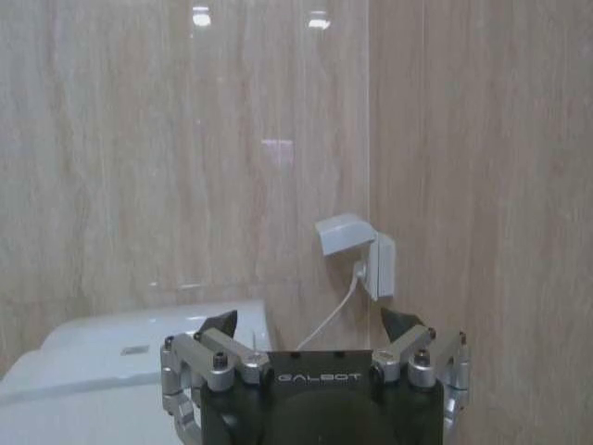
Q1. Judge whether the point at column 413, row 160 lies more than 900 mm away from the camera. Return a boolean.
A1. false

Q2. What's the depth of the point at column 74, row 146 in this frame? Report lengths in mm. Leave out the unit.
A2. 579

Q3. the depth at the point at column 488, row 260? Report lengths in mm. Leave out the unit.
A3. 341

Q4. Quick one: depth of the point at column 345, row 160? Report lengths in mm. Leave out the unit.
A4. 620

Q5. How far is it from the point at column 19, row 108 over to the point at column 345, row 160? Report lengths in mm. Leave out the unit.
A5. 643

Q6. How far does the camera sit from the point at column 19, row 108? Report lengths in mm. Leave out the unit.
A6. 569

